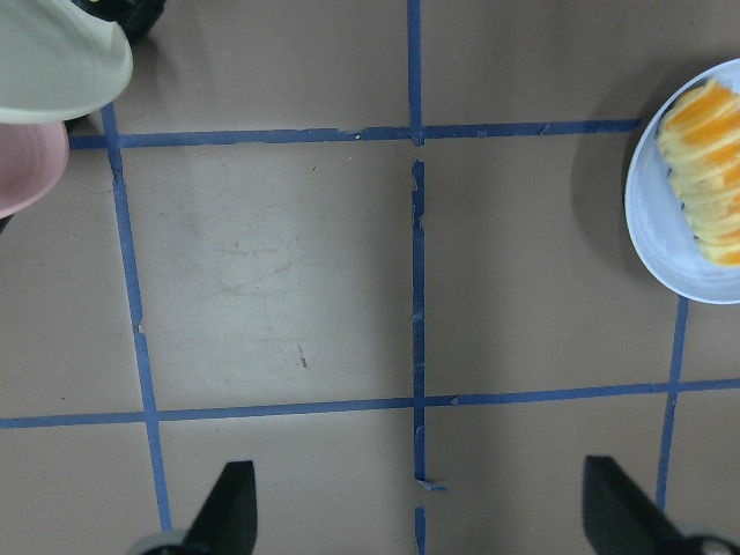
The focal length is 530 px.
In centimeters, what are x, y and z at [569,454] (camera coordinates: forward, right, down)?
(51.5, 18.7, 17.2)

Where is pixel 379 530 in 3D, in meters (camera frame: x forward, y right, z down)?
(0.524, 0.005, 0.249)

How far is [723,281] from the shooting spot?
1.529ft

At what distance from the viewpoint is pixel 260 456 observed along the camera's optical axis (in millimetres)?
495

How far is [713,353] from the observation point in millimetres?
496

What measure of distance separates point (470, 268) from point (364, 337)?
10.9cm

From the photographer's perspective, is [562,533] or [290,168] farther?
[562,533]

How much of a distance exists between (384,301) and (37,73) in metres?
0.294

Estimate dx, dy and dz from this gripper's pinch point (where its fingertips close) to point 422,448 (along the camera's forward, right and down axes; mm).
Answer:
(343, 33, 103)

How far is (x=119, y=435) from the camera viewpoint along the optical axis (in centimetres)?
48.1

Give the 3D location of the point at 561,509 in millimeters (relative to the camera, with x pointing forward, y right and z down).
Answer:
(530, 185, 231)

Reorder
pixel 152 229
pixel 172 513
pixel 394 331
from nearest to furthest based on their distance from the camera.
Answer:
pixel 152 229 < pixel 394 331 < pixel 172 513

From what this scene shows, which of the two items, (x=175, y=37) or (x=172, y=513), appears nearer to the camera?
(x=175, y=37)

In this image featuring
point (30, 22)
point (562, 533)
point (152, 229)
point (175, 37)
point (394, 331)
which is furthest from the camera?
point (562, 533)

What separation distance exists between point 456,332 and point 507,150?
0.161m

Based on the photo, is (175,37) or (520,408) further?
(520,408)

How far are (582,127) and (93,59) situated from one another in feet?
1.208

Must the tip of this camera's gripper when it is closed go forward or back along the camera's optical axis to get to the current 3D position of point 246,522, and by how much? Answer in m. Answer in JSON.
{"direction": "back", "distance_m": 0.023}

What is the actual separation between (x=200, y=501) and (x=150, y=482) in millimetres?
49

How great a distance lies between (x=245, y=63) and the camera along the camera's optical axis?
0.407 metres

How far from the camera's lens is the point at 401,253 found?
454 millimetres

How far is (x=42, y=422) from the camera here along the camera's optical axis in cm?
47.4

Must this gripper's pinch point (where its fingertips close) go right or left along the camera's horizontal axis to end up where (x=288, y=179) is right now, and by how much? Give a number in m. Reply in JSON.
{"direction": "left", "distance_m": 0.082}

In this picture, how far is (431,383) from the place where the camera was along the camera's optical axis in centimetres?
48.6

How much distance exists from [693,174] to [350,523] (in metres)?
0.432

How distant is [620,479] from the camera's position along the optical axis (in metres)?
0.129

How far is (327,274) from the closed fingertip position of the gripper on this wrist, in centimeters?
30.4
